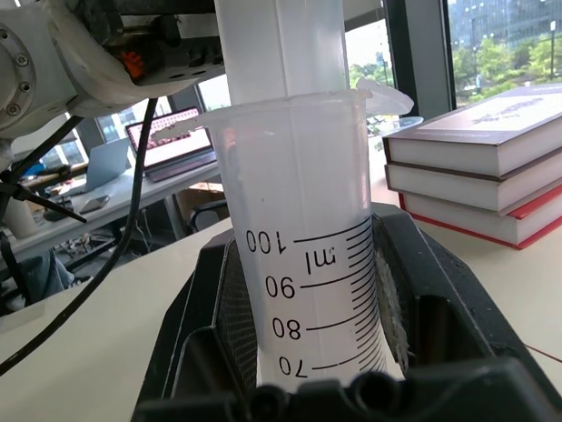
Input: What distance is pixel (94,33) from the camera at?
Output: It's roughly 14.8 centimeters from the lens.
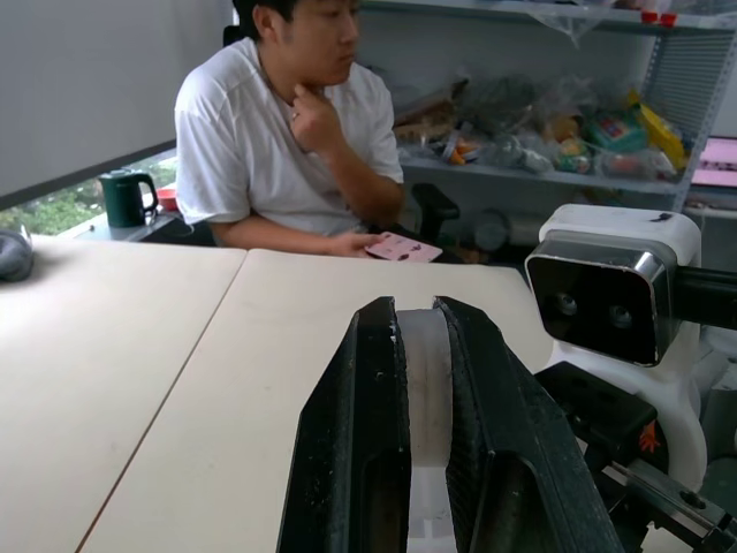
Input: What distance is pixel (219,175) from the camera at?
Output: It's roughly 85.9 centimeters from the lens.
